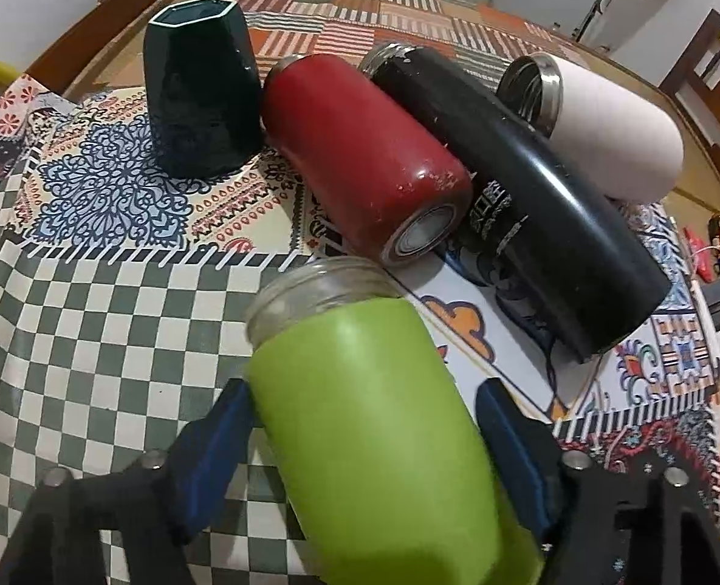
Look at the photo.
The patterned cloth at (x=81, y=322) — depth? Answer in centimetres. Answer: Around 14.0 centimetres
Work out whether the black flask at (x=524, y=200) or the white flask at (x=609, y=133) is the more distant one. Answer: The white flask
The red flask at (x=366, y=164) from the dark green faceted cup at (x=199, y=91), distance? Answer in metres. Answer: Around 0.094 metres
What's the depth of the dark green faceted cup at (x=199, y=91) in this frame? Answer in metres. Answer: Around 0.150 metres
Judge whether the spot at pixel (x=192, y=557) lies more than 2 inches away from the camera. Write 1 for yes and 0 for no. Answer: 1
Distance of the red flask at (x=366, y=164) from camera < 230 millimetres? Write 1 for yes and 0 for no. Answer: 1
